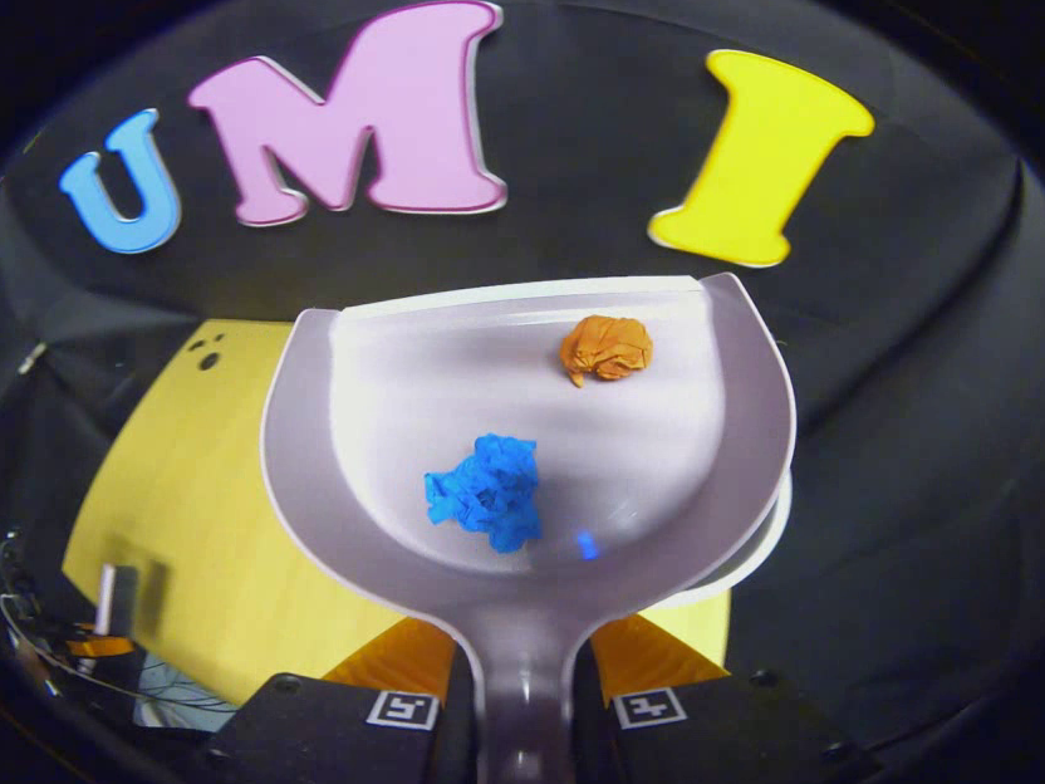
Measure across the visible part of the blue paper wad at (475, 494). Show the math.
True size: about 4.4 cm
Opposite edges: (426, 497), (535, 491)
Size in the image = sqrt((535 - 426)^2 + (497 - 491)^2) = 109 px
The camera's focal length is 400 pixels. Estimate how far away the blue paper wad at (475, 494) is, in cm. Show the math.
Distance from the camera = focal length * true size / size in the image = 400 * 4.4 / 109 = 16.1 cm
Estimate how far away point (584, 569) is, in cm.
13.6
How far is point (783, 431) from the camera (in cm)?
11.7
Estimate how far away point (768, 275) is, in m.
0.250
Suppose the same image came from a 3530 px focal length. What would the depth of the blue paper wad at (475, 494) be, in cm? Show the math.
Distance from the camera = focal length * true size / size in the image = 3530 * 4.4 / 109 = 142.5 cm
